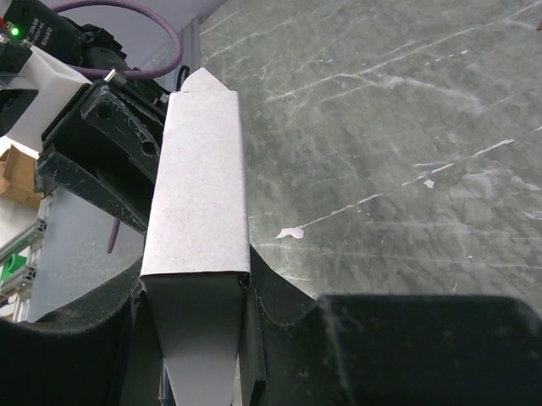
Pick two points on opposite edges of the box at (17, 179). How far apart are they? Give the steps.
Real size ≈ 33.9 cm
Endpoints: (11, 199), (26, 155)
Size in the image = √((26 - 11)² + (199 - 155)²) = 46 px
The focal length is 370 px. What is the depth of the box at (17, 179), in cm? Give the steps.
Depth = focal length × real size / size in the image = 370 × 33.9 / 46 = 272.7 cm
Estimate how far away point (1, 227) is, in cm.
258.6
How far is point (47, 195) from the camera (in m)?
0.922
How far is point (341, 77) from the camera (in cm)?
41.1
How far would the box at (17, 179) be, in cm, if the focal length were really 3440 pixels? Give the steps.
Depth = focal length × real size / size in the image = 3440 × 33.9 / 46 = 2535.1 cm
